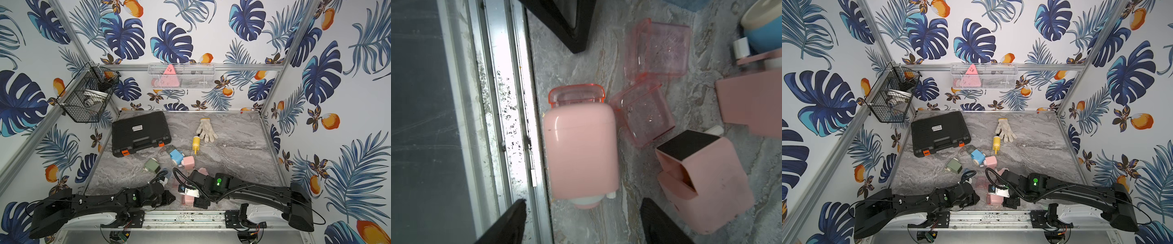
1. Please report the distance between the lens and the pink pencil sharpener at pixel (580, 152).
roughly 11.9 cm
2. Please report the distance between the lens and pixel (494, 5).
roughly 16.6 cm
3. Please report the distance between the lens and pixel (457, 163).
roughly 17.5 cm
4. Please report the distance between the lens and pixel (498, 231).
roughly 6.8 cm
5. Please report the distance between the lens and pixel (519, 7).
roughly 16.8 cm
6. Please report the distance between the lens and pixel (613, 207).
roughly 20.0 cm
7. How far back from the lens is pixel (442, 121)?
roughly 16.9 cm
